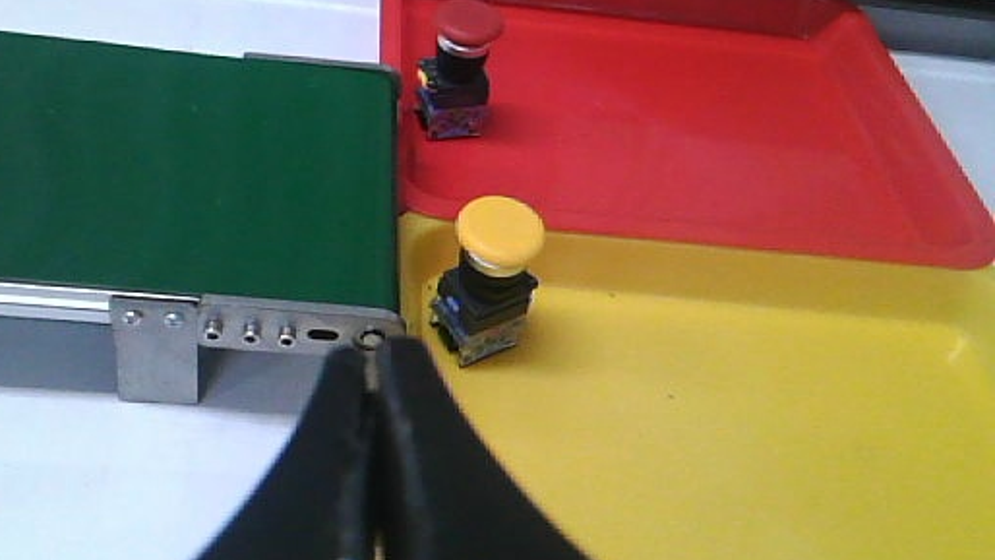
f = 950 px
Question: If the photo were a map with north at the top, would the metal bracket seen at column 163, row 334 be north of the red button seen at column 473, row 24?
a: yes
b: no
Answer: b: no

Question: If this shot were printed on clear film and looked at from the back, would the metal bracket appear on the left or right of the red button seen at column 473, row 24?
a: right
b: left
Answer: a: right

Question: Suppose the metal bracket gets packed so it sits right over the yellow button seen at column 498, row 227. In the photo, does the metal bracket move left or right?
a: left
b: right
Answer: b: right

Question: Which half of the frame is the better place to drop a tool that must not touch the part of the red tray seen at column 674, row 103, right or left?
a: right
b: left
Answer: b: left

